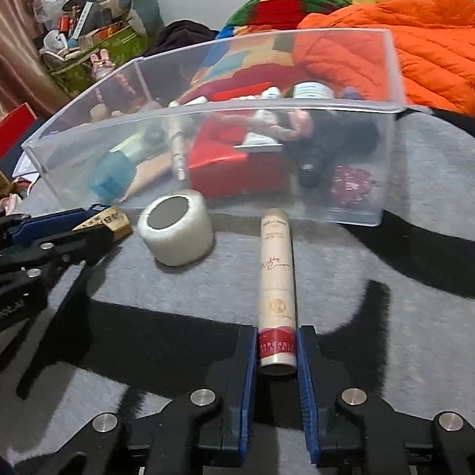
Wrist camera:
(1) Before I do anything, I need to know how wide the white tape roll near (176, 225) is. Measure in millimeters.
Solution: 38
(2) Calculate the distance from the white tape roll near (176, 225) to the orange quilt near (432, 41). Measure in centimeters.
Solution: 49
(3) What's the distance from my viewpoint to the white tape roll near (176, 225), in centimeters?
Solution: 15
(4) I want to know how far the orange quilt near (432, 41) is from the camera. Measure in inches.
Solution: 14
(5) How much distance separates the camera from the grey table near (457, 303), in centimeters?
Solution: 13
